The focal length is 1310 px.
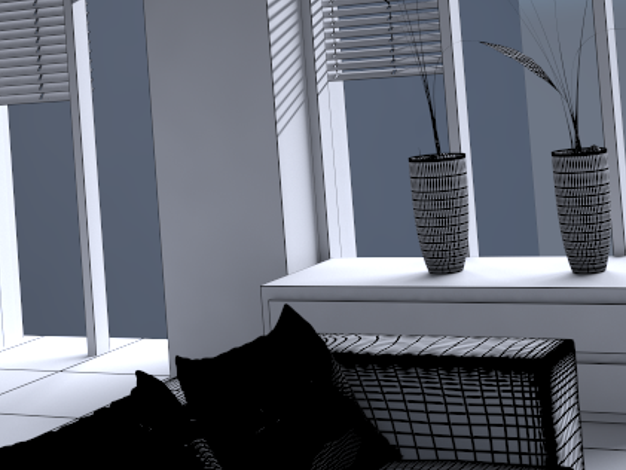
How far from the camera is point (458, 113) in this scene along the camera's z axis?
204 inches

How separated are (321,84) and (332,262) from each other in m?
0.74

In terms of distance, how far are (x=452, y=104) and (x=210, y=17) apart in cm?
106

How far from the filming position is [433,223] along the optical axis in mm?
4875

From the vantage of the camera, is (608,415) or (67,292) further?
(67,292)

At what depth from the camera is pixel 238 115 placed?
5.37m

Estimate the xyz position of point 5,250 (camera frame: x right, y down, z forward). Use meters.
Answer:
(-1.52, 0.06, 6.76)

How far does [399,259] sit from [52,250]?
6900 millimetres

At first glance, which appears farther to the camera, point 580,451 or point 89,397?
point 89,397

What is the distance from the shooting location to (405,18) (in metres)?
5.36

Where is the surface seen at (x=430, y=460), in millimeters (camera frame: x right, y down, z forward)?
(287, 534, 3295)

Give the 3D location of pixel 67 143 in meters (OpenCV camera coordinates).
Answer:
(-2.16, -0.82, 11.82)

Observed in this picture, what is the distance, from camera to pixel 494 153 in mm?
17258

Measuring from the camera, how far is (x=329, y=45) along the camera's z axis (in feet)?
18.2

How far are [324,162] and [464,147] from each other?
63 centimetres

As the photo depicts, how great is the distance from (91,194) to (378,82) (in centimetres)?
934

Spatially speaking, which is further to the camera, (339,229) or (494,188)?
(494,188)

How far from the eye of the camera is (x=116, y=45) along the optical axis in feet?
40.0

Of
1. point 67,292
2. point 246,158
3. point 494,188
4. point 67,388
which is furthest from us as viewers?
point 494,188

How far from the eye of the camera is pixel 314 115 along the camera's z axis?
5.50 meters

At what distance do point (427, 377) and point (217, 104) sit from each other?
2.40 m

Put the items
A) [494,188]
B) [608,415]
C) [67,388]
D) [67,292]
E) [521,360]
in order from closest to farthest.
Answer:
1. [521,360]
2. [608,415]
3. [67,388]
4. [67,292]
5. [494,188]

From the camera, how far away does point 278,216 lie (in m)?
5.35
